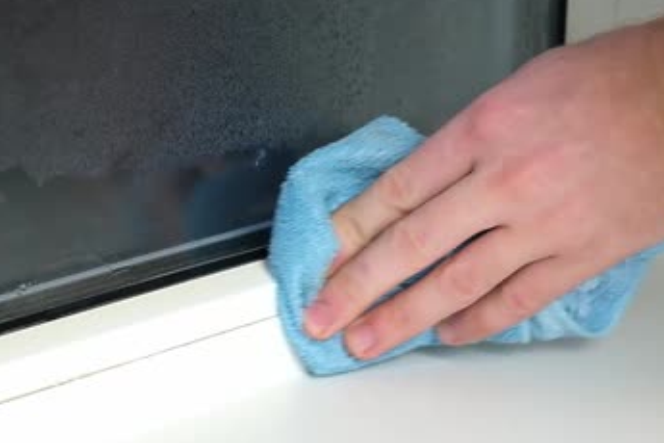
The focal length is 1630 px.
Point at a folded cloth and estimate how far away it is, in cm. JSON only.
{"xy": [320, 249], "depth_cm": 68.2}
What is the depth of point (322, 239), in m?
0.681
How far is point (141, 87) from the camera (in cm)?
68.1
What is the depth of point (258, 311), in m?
0.705
